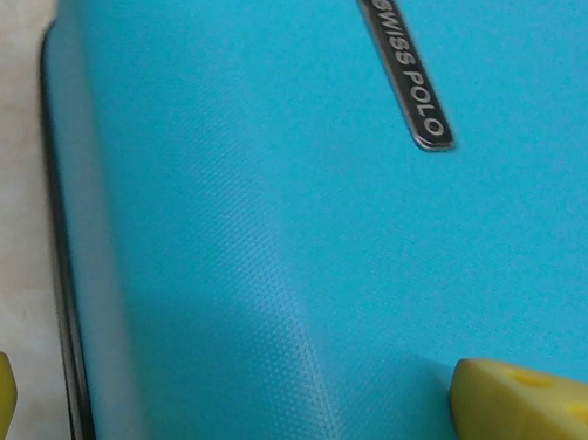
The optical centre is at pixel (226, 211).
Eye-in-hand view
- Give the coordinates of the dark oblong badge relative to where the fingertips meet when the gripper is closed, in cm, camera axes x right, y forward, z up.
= (5.3, 4.6, 7.7)
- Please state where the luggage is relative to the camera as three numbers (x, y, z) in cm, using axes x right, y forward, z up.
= (1.7, 9.9, -1.4)
